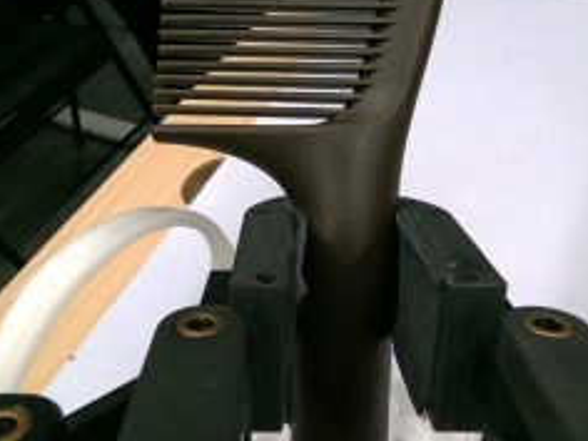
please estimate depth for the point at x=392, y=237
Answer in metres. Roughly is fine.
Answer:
0.10 m
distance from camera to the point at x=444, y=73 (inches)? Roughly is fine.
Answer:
15 in
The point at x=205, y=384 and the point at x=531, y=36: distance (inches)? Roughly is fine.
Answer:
15 in
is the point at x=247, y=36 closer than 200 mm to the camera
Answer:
yes
